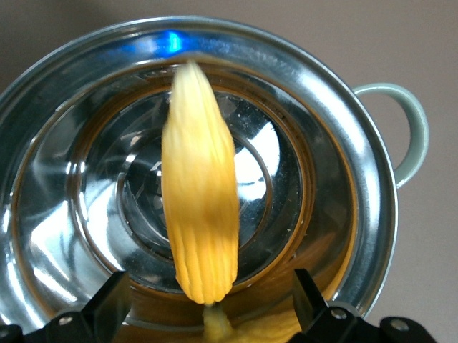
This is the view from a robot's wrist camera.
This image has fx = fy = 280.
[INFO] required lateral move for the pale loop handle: Right
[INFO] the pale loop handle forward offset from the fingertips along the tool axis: 0.9 cm
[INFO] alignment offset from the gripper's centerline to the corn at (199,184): Left by 0.7 cm; up by 5.4 cm
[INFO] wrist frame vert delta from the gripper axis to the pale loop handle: Up by 6.9 cm
